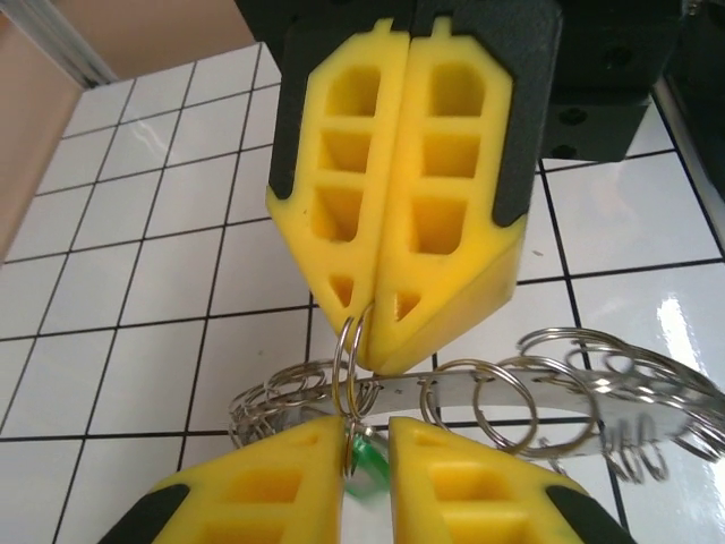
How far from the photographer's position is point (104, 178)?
1.788 feet

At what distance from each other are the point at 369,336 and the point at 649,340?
0.912 ft

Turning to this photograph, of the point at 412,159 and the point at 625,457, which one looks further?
the point at 625,457

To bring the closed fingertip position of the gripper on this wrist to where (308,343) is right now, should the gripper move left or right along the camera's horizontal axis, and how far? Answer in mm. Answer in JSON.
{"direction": "left", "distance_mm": 43}

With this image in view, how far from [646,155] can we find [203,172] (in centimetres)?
42.6

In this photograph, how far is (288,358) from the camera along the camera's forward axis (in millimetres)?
358

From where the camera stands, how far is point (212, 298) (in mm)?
409

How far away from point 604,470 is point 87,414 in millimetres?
403

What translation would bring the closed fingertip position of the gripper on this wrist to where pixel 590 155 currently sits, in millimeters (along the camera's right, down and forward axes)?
(67, -69, 38)

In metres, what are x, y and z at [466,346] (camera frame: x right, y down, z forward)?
(0.076, 0.051, 0.322)

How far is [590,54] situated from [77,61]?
812 millimetres

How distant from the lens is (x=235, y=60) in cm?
58.5

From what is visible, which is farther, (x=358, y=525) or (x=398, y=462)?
(x=358, y=525)

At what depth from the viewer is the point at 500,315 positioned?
32.5cm

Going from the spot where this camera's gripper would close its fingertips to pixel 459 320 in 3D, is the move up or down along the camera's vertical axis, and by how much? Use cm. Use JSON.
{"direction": "up", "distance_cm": 2.5}

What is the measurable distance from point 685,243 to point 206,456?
0.382 m

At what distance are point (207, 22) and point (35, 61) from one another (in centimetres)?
25.9

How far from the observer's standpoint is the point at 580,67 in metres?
0.109

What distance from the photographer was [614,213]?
1.105 ft

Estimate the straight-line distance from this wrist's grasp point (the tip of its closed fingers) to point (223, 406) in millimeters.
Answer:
292

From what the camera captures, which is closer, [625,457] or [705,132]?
[625,457]

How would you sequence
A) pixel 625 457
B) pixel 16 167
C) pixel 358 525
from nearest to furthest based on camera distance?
pixel 625 457 < pixel 358 525 < pixel 16 167

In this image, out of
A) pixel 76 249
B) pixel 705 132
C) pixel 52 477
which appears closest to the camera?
pixel 705 132

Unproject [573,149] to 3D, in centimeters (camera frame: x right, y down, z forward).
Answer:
(6.2, -3.7, 13.0)

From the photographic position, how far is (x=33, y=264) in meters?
0.506

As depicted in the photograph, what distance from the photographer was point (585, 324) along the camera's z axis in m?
0.306

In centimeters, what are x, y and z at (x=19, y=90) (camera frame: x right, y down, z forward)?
(-47.3, -25.6, 61.7)
